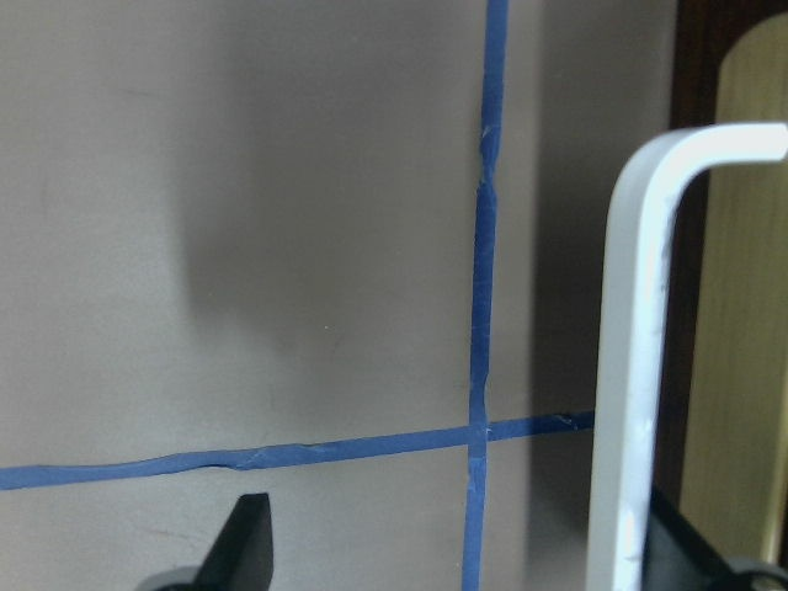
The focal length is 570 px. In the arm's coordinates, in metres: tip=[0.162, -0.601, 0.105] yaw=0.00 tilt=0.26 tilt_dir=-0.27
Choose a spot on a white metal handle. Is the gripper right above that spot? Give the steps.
White metal handle: pixel (632, 369)
Going straight down, the gripper lands at: (364, 378)
Error right in the image ≈ 0.052 m
Error up in the image ≈ 0.036 m
Image right, in the arm's axes = (cos(yaw), sin(yaw)) = (cos(0.00), sin(0.00)) = (1.000, 0.000)
Image up, in the arm's axes = (-sin(yaw), cos(yaw)) = (0.000, 1.000)
Move = error right * image right + error up * image up = 0.052 * (1.000, 0.000) + 0.036 * (0.000, 1.000) = (0.052, 0.036) m
New position = tip + move = (0.162, -0.601) + (0.052, 0.036) = (0.214, -0.565) m
Distance to move = sqrt(0.052^2 + 0.036^2) = 0.063 m
Lined up (within 0.02 m)? 0.063 >= 0.02, so no
